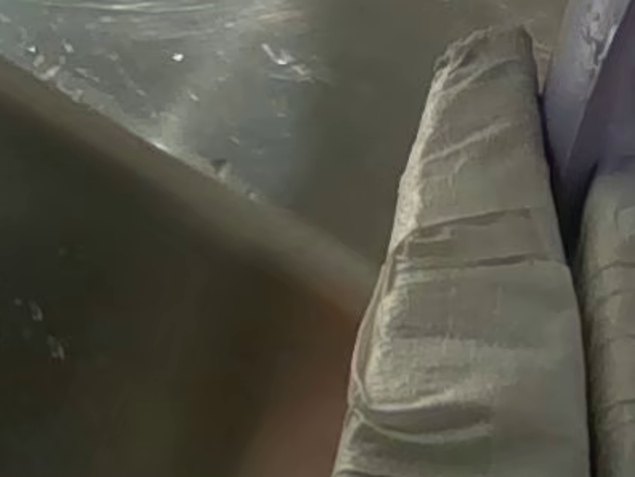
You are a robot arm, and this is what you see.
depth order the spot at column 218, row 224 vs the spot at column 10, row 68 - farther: The spot at column 218, row 224.
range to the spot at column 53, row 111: 0.225 m.
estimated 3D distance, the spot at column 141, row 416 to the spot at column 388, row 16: 0.096 m.
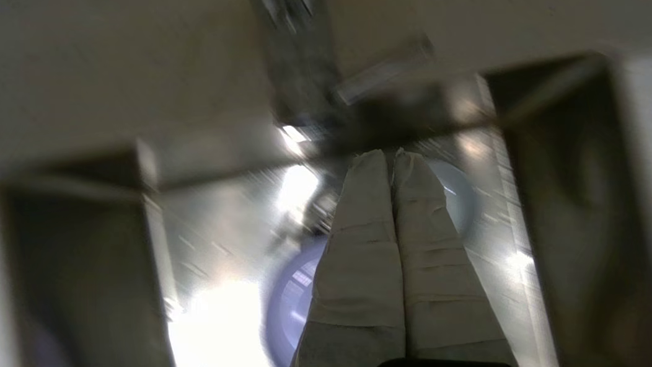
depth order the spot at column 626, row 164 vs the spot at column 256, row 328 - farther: The spot at column 256, row 328.
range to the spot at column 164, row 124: 0.323 m.
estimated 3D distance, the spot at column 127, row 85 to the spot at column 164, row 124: 0.041 m.
